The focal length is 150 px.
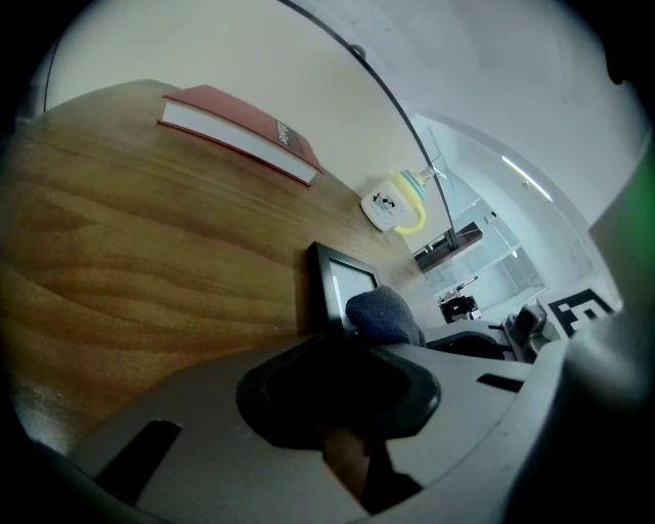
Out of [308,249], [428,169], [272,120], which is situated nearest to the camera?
[308,249]

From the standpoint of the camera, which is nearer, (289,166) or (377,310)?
(377,310)

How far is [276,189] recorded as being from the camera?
183mm

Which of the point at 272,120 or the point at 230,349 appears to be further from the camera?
the point at 272,120

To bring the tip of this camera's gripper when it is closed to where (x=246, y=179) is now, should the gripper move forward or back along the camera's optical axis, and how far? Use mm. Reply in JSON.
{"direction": "forward", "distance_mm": 42}

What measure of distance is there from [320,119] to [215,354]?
0.441 m

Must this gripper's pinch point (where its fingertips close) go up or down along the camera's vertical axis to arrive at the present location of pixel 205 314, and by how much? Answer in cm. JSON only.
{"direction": "up", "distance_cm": 2.2}

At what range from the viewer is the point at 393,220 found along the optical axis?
1.309 feet

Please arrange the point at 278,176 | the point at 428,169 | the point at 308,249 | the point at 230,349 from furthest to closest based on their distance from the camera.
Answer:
the point at 428,169 > the point at 278,176 > the point at 308,249 > the point at 230,349

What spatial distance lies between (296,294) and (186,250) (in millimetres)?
86

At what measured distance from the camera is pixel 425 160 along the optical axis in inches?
16.38

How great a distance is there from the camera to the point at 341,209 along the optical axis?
0.306 metres

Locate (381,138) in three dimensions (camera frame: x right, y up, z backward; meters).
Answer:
(0.140, 0.331, -0.349)

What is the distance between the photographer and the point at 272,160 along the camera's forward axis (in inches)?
7.77

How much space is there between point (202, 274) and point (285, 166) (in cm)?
20.3

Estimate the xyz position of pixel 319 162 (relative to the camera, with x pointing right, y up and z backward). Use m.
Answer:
(-0.029, 0.264, -0.380)

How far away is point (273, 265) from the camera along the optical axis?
12.2 cm

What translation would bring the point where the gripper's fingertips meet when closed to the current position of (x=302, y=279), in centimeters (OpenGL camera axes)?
(-3.3, 3.4, -2.6)

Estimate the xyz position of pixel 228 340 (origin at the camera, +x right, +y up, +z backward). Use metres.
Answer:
(-0.057, -0.046, -0.071)

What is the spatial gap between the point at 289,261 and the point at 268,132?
0.660ft

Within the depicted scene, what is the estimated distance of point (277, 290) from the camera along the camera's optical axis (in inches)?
4.43

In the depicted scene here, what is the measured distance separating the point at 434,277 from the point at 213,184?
368.6 centimetres

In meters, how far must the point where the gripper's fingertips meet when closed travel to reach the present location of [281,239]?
0.096

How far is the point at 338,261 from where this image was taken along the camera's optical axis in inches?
6.49

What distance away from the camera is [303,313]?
117 mm

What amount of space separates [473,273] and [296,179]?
360.4cm

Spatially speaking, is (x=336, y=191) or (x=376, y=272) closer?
(x=376, y=272)
